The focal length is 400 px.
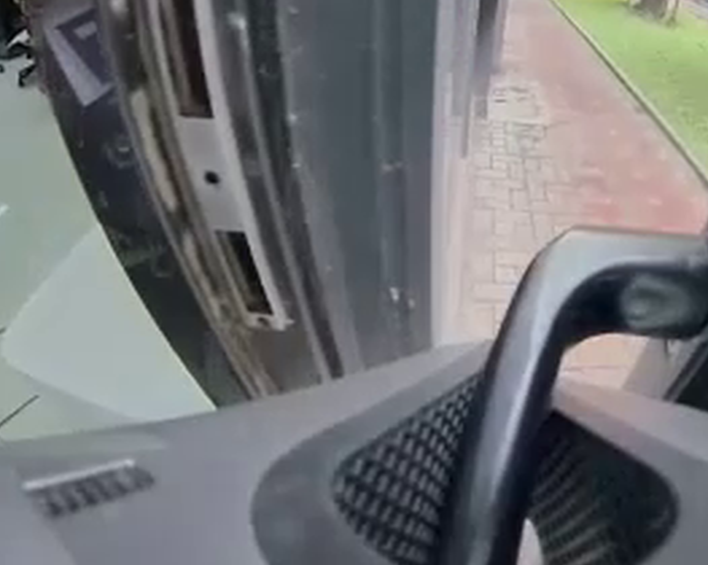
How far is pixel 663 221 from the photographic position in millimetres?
1640

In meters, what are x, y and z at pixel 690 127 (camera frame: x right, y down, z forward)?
(2.489, -1.053, 2.157)

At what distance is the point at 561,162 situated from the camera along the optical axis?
6.912 feet

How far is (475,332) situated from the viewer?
1.458 m

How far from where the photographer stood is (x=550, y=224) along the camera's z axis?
1.765 metres

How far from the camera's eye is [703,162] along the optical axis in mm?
1867

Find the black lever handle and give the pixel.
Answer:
[628,283]

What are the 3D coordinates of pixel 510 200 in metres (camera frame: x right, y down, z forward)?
(0.780, -0.398, 1.936)

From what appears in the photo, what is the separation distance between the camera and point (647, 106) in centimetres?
246.1

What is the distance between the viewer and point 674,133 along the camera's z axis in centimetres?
214.2

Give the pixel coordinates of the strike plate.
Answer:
[200, 157]

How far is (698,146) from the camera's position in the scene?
1.995m
